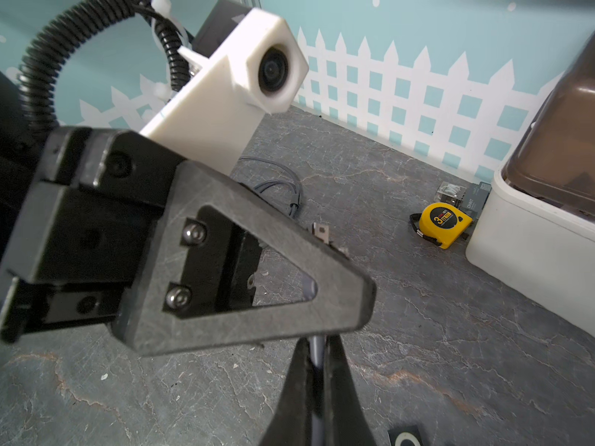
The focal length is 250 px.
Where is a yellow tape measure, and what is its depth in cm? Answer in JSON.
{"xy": [443, 220], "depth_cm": 34.4}
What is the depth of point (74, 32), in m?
0.09
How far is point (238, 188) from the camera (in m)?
0.09
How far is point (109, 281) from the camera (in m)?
0.08
